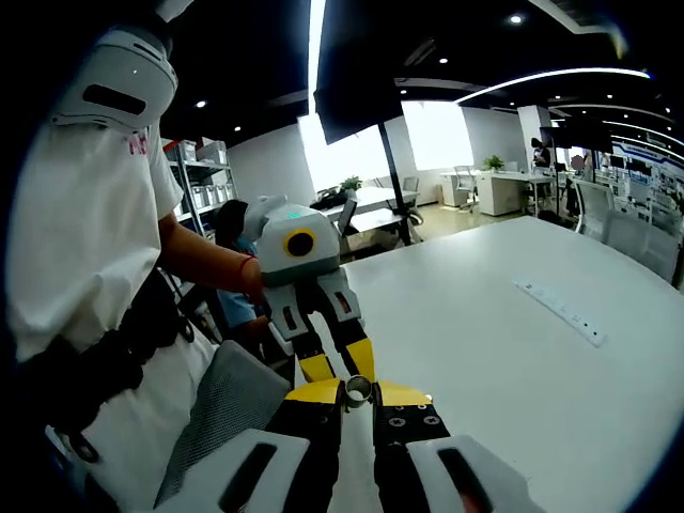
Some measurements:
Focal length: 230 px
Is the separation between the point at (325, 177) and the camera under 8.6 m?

Yes

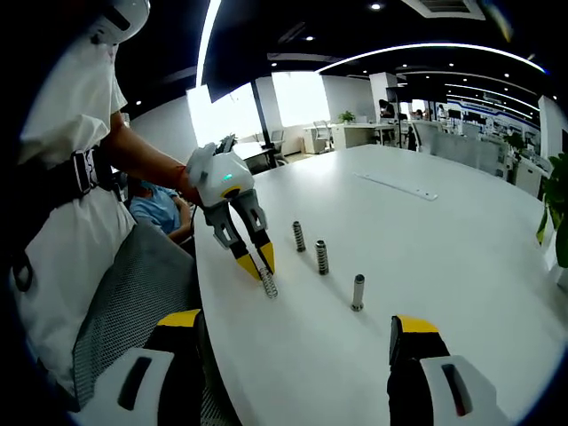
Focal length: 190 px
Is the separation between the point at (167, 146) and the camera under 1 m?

No

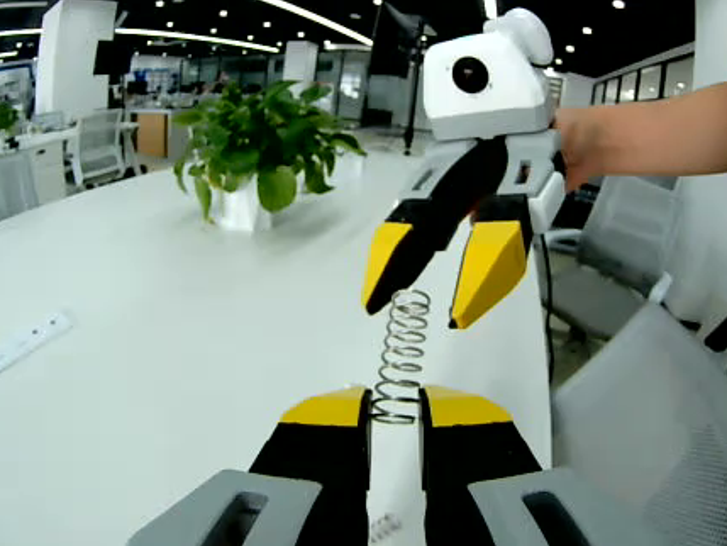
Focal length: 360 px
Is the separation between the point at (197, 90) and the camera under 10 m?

Yes

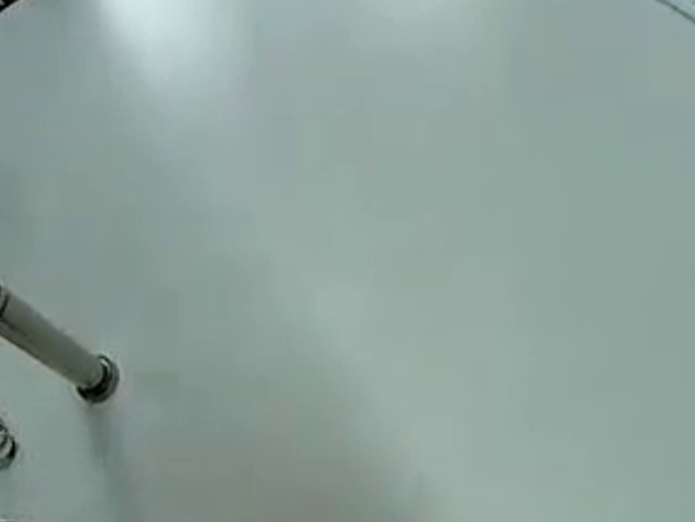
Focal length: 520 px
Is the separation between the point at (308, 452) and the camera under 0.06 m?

No

